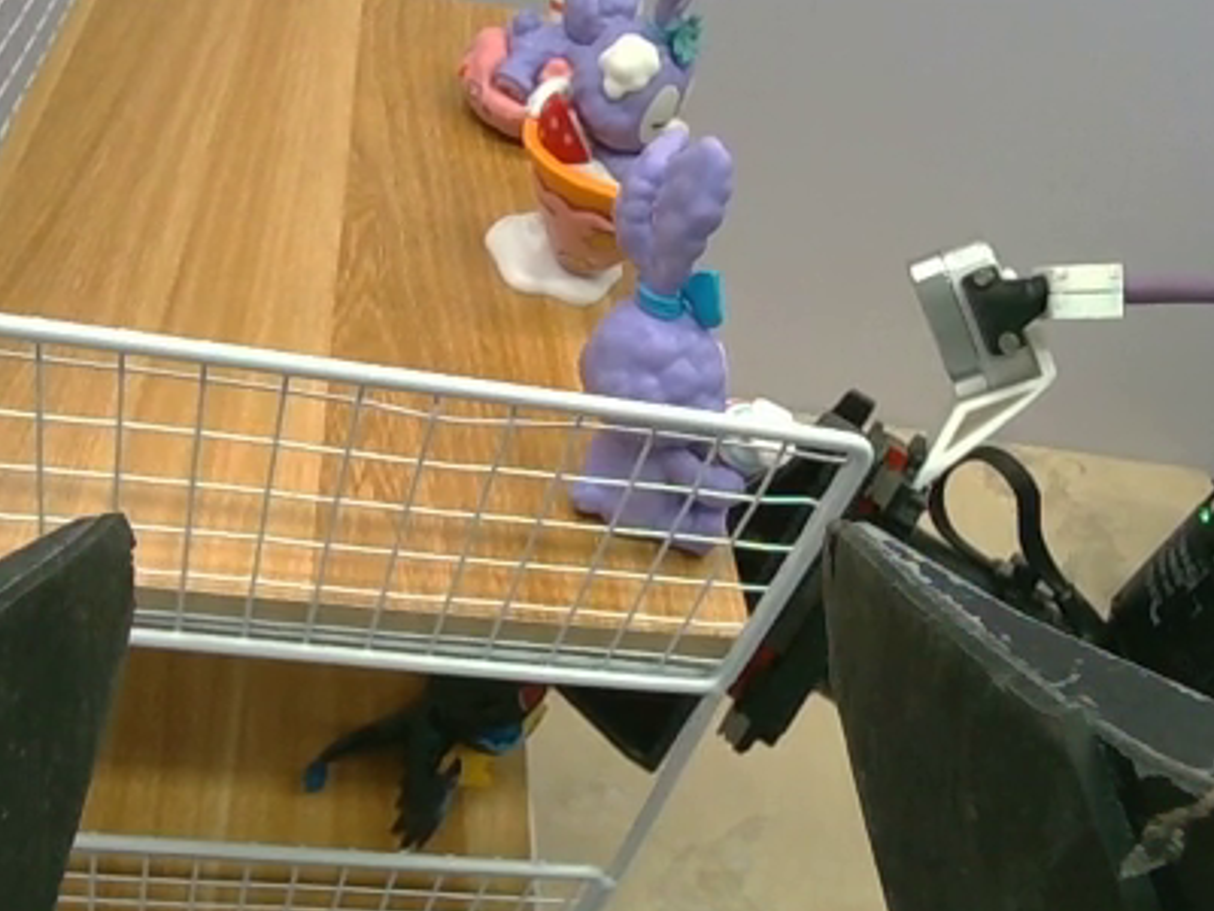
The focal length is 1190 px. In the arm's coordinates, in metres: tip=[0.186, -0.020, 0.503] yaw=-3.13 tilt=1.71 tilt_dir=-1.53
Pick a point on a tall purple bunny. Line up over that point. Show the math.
Tall purple bunny: pixel (651, 350)
Spot straight below the gripper: (369, 859)
Error right in the picture ~ 0.041 m
Error up in the picture ~ 0.087 m
Picture right, in the arm's axes = (cos(yaw), sin(yaw)) = (cos(-3.13), sin(-3.13)) = (-1.000, -0.012)
Picture up, in the arm's axes = (-sin(yaw), cos(yaw)) = (0.012, -1.000)
Move = error right * picture right + error up * picture up = 0.041 * (-1.000, -0.012) + 0.087 * (0.012, -1.000) = (-0.040, -0.087) m
New position = tip + move = (0.186, -0.020) + (-0.040, -0.087) = (0.146, -0.107) m
Distance to move = sqrt((-0.040)**2 + (-0.087)**2) = 0.096 m
Lined up already (within 0.02 m)? 0.096 >= 0.02, so no
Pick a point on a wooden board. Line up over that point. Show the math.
Wooden board: pixel (247, 159)
Spot straight below the gripper: (369, 859)
Error right in the picture ~ -0.056 m
Error up in the picture ~ 0.204 m
Picture right, in the arm's axes = (cos(yaw), sin(yaw)) = (cos(-3.13), sin(-3.13)) = (-1.000, -0.012)
Picture up, in the arm's axes = (-sin(yaw), cos(yaw)) = (0.012, -1.000)
Move = error right * picture right + error up * picture up = -0.056 * (-1.000, -0.012) + 0.204 * (0.012, -1.000) = (0.058, -0.203) m
New position = tip + move = (0.186, -0.020) + (0.058, -0.203) = (0.244, -0.223) m
Distance to move = sqrt(0.058**2 + (-0.203)**2) = 0.211 m
Lined up already (within 0.02 m)? 0.211 >= 0.02, so no
